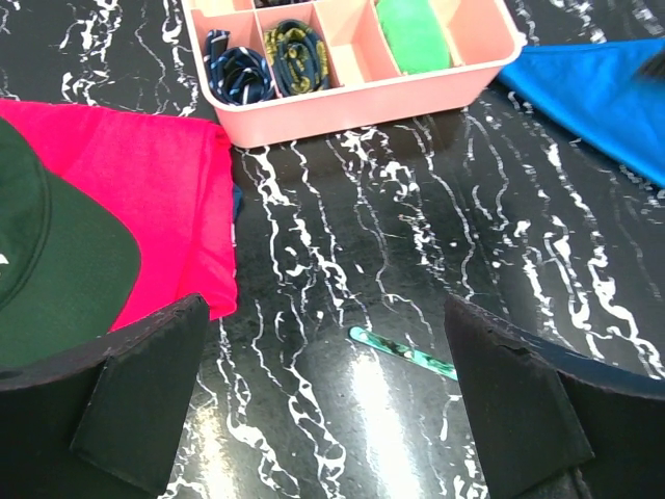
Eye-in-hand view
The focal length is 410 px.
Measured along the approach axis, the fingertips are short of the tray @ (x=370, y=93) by 27.1 centimeters.
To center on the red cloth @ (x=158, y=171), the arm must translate left.
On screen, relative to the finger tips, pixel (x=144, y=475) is lower.
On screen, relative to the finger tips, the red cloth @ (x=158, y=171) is higher.
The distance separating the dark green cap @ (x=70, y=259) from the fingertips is 27.2 centimeters.
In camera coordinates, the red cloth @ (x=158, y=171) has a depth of 36.6 centimeters.
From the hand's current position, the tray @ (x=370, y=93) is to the right.
